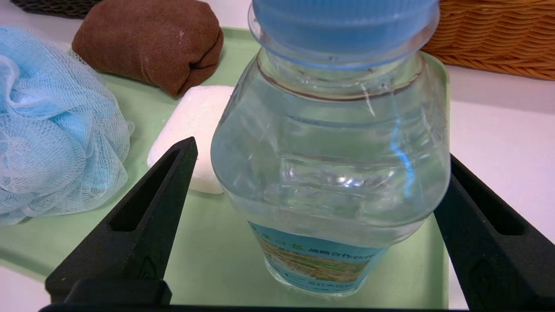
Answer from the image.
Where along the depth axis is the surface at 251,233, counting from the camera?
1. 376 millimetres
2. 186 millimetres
2. 186 millimetres
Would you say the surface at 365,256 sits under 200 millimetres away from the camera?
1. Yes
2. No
1. Yes
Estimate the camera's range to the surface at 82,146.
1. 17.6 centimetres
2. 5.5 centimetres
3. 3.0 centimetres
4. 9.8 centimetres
1. 17.6 centimetres
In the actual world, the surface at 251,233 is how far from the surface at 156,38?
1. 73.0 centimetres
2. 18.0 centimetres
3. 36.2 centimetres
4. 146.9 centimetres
2. 18.0 centimetres
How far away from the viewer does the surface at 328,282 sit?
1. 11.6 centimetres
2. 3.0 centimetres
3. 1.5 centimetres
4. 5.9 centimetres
1. 11.6 centimetres
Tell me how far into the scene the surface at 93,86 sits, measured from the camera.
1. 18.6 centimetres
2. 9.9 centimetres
1. 18.6 centimetres
